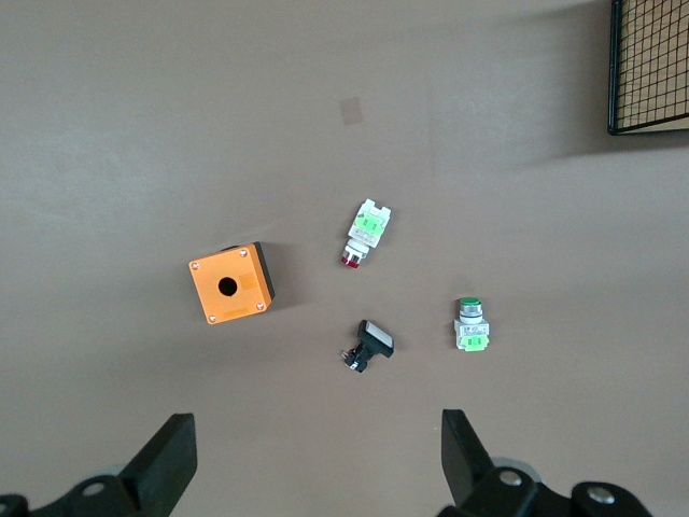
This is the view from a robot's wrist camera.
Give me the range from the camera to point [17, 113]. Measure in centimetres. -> about 50.0 centimetres
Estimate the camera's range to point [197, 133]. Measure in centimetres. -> about 50.6 centimetres
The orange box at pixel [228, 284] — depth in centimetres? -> about 48.2 centimetres
